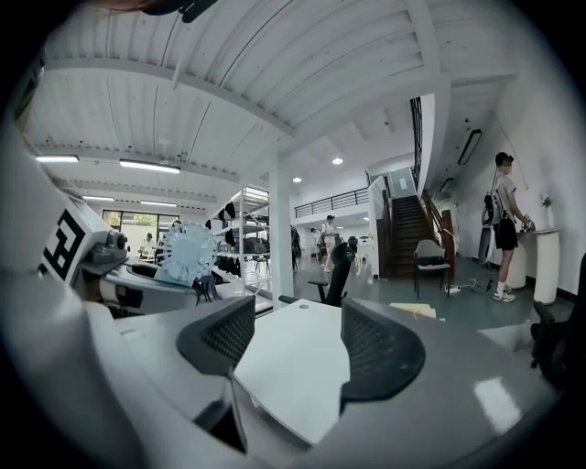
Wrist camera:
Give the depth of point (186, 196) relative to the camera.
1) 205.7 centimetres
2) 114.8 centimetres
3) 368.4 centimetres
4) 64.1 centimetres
3
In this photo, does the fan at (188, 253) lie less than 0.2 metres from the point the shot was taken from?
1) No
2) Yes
2
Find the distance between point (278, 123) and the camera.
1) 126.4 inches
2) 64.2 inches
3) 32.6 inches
2
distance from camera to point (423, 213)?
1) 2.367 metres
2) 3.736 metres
2
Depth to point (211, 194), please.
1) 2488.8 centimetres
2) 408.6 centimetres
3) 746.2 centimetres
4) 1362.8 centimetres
2
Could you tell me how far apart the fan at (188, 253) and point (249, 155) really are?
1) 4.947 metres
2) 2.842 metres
2
